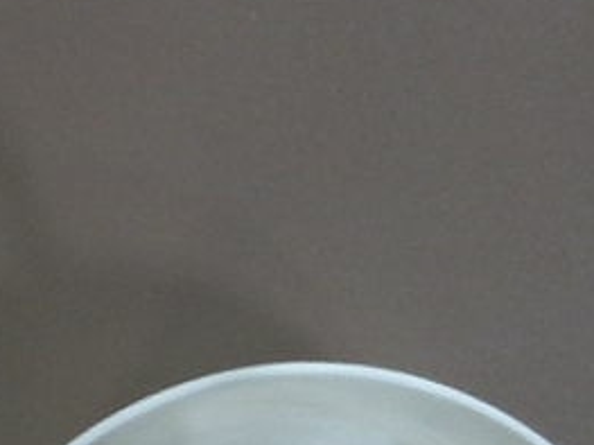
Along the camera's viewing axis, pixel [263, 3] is 0.20 m out.
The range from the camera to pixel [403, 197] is 0.20 m.
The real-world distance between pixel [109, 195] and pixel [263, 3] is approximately 0.05 m.
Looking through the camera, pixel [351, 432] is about 0.19 m away.
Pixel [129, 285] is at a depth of 0.19 m.
